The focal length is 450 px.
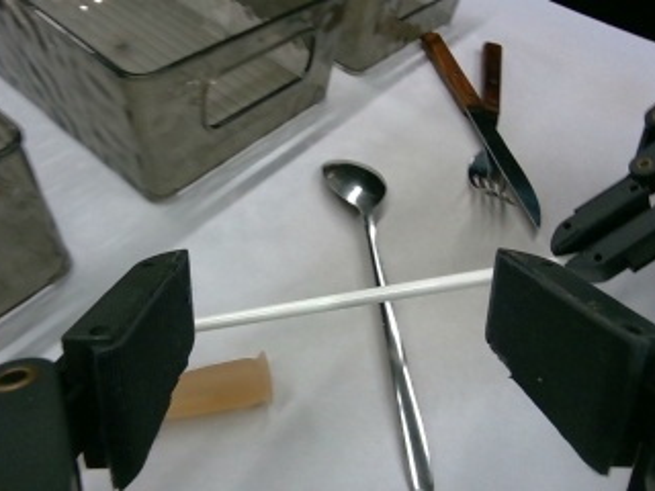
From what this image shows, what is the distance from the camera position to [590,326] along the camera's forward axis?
73 millimetres

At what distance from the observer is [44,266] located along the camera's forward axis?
0.181 metres

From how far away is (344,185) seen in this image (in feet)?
0.835

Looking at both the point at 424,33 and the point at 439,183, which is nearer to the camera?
the point at 439,183

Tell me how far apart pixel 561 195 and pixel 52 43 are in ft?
0.972

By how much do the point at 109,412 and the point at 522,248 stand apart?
242 mm

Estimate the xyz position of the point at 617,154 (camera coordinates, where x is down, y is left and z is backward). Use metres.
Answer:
(-0.066, -0.209, -0.330)

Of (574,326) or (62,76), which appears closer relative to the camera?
(574,326)

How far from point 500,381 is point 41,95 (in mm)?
280

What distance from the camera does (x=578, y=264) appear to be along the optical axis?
18.2 cm

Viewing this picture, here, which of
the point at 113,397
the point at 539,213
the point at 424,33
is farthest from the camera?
the point at 424,33

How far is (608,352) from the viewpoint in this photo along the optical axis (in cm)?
7.0

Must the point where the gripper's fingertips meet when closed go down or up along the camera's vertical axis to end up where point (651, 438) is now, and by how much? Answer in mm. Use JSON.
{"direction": "down", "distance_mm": 21}

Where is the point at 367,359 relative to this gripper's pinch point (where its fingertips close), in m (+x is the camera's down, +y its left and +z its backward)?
(0.043, -0.013, -0.086)

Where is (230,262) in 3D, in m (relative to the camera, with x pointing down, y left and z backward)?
(0.009, 0.048, -0.217)

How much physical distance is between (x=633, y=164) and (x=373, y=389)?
0.141 metres

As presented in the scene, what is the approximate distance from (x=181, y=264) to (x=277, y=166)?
0.586 ft

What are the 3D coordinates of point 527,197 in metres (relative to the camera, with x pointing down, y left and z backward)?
(-0.029, -0.120, -0.273)

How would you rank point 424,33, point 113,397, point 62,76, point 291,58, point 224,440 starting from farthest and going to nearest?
1. point 424,33
2. point 291,58
3. point 62,76
4. point 224,440
5. point 113,397

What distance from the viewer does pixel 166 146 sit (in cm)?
20.5

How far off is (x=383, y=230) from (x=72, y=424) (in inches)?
7.99

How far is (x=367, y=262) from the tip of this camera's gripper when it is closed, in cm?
11.9

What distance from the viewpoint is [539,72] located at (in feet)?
1.251

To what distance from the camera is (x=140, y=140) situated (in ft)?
0.642

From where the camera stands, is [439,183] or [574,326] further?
[439,183]

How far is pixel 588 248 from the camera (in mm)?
186

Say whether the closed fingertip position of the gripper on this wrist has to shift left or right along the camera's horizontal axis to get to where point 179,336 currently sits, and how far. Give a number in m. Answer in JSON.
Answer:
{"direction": "left", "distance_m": 0.034}
